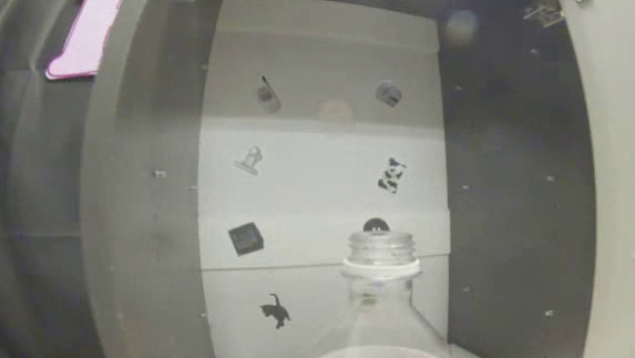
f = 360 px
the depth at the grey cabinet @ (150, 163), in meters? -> 0.225 meters.
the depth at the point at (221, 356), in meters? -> 0.432 meters.
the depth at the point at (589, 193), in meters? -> 0.258 meters.
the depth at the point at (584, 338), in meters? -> 0.237 meters.
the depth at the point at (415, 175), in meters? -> 0.521 meters.
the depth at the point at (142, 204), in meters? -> 0.207 meters.
